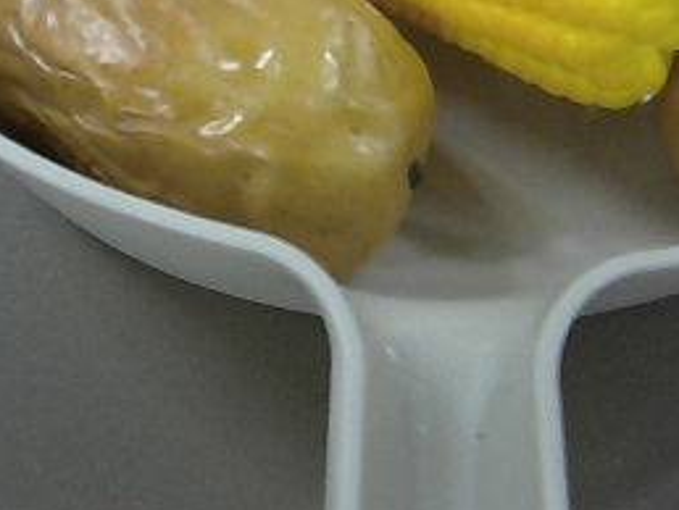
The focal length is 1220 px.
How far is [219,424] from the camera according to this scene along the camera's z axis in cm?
22.9

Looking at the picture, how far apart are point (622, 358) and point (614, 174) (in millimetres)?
36

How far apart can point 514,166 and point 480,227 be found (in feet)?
0.047

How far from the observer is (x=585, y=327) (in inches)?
9.32

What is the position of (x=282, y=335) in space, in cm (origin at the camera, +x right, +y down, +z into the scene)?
(-1.1, 1.5, 23.4)

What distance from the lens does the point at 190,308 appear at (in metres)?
0.234

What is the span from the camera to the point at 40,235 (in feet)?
0.780

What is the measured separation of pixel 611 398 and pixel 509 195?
4.3 centimetres

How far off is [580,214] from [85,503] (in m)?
0.108

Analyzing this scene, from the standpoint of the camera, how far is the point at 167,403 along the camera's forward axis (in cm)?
22.9

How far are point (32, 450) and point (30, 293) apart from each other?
0.100 feet

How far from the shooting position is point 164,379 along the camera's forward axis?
9.08 inches

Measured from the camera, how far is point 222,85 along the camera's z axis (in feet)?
0.640

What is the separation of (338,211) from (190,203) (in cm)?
2.4

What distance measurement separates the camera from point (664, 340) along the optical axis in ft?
0.778

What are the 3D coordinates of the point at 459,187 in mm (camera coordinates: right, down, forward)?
(23, -13, 238)

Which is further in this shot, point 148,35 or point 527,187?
point 527,187

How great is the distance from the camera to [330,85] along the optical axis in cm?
19.6

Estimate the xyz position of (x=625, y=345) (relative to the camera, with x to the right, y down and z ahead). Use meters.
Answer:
(0.054, 0.017, 0.236)
